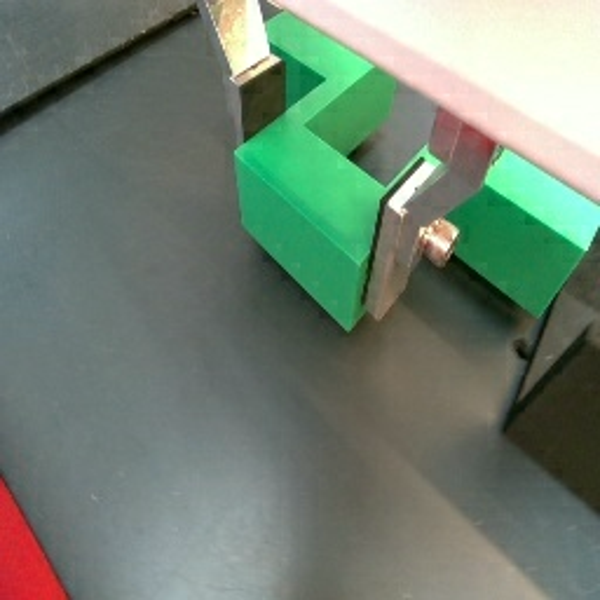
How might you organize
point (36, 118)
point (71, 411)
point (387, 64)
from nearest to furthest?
point (387, 64)
point (71, 411)
point (36, 118)

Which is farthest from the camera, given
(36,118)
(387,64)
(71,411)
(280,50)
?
(36,118)

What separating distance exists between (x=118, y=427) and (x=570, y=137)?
14.0 cm

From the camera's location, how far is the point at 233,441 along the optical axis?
12.9cm

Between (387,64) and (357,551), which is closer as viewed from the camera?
(387,64)

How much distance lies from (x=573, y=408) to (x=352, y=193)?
88mm

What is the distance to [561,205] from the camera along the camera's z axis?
14.1 cm

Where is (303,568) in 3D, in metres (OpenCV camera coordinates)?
(0.003, 0.061, 0.112)

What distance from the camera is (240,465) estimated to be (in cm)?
12.6

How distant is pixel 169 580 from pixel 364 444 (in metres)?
0.070

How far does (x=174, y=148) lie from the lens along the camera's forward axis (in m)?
0.204

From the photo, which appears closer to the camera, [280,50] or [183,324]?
[183,324]

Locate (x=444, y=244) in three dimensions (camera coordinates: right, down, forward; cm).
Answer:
(4.7, -1.4, 11.5)

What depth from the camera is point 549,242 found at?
0.137 metres

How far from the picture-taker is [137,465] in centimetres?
12.5

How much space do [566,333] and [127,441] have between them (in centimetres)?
16.8

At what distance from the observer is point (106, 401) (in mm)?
136

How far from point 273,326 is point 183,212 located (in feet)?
0.224

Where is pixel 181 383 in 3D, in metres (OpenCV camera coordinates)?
(-0.042, 0.023, 0.140)

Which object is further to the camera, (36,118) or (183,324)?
(36,118)

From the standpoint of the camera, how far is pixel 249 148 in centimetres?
15.2

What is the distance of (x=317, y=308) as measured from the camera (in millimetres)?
156

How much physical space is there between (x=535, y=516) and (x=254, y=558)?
0.091 m
